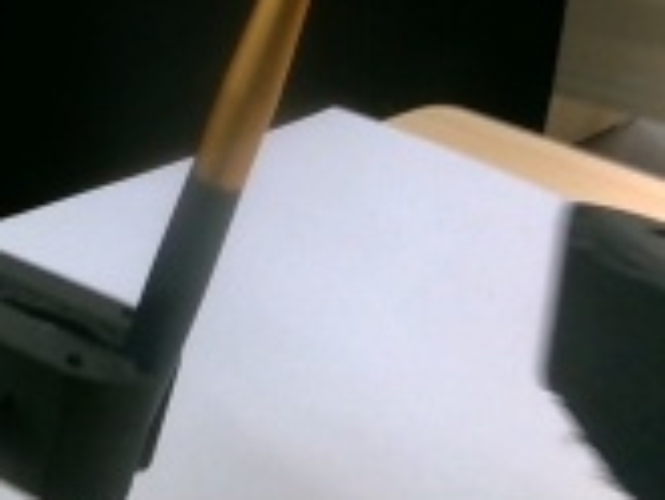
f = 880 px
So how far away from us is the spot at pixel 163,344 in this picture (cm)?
Approximately 12.4 centimetres.
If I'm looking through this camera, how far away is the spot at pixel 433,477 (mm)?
332 millimetres from the camera.
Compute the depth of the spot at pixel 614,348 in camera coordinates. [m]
Maybe 0.092 metres.
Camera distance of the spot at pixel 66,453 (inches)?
4.7 inches, roughly.
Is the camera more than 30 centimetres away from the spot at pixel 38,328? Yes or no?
No.
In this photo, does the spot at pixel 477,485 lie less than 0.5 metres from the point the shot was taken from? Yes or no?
Yes.
